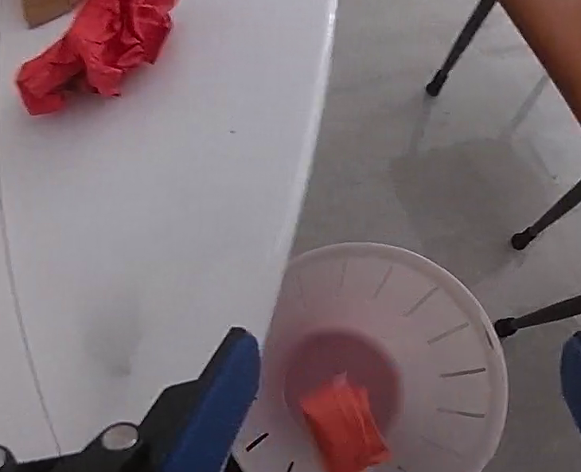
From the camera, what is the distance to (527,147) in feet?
3.50

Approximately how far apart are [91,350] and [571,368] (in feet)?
0.57

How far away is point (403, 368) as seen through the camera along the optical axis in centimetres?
58.7

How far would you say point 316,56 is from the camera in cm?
23.0

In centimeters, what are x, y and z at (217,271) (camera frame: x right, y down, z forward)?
(-3.0, 1.4, 19.8)

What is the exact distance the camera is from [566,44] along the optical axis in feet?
2.04

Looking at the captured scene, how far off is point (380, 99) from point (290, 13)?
90.6 centimetres

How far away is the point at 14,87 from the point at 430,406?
19.69 inches

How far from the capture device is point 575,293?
0.95 m

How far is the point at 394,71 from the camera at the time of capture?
3.689 feet

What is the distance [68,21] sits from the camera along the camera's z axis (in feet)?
0.79

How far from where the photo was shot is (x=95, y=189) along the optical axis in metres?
0.21

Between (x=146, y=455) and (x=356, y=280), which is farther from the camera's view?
(x=356, y=280)

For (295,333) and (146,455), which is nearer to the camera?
(146,455)

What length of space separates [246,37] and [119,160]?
87 millimetres

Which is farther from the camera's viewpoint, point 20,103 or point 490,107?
point 490,107

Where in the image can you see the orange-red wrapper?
(345, 437)

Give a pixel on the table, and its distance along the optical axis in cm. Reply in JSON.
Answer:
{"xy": [164, 146], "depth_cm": 21.5}

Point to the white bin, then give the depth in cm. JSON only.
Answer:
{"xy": [457, 337], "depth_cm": 45.9}

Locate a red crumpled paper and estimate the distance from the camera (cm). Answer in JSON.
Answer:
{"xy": [103, 43], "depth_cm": 19.0}

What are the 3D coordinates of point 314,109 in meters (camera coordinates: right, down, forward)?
(0.010, -0.058, 0.221)
